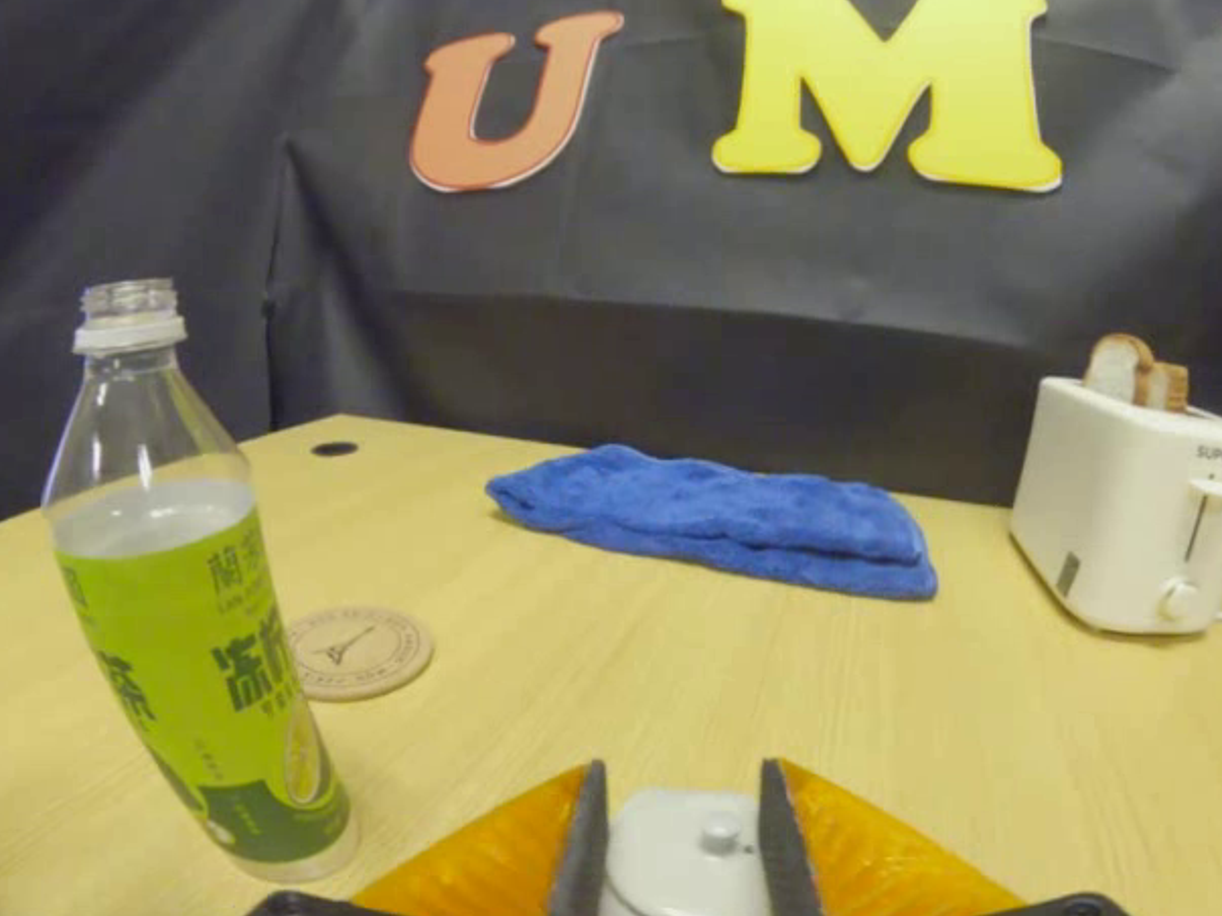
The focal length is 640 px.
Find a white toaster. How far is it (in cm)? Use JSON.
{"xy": [1139, 501], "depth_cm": 33.5}
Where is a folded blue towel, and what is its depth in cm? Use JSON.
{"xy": [720, 517], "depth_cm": 49.0}
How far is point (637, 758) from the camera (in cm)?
25.2
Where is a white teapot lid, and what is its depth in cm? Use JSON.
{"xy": [690, 860], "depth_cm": 11.5}
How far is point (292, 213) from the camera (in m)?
0.760
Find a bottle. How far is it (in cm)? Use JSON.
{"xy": [193, 613], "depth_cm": 11.7}
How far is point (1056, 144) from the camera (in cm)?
46.3
